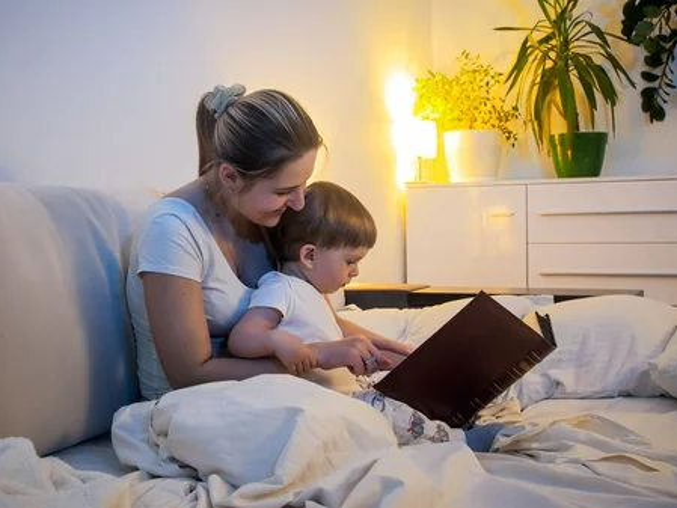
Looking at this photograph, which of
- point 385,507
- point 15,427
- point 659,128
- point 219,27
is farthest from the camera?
point 659,128

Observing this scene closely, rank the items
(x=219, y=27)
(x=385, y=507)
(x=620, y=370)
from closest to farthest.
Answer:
(x=385, y=507) → (x=620, y=370) → (x=219, y=27)

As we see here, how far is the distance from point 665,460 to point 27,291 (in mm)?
952

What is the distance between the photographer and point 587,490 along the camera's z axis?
123 centimetres

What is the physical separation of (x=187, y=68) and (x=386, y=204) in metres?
1.71

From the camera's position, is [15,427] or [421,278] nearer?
[15,427]

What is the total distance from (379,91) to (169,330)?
259cm

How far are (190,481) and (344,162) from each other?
2416 millimetres

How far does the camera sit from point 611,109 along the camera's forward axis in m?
4.20

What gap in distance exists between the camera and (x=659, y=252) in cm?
372

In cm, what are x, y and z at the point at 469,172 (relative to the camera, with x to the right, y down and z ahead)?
(57, -36, 411)

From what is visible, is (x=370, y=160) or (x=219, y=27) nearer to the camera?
(x=219, y=27)

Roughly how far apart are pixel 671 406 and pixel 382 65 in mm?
2332

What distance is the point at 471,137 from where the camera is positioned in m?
4.09

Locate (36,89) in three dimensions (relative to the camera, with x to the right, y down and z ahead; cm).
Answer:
(-58, -32, 178)

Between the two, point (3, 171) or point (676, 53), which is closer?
point (3, 171)

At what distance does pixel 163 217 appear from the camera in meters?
1.50

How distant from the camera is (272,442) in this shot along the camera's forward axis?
1.16 meters

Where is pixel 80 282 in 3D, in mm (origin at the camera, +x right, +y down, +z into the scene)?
(-409, 45, 1469)

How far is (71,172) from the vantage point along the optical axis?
1.93 meters

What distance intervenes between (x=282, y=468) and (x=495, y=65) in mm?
3671

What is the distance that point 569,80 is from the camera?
4.02 m

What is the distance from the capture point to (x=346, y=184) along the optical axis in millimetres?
3521
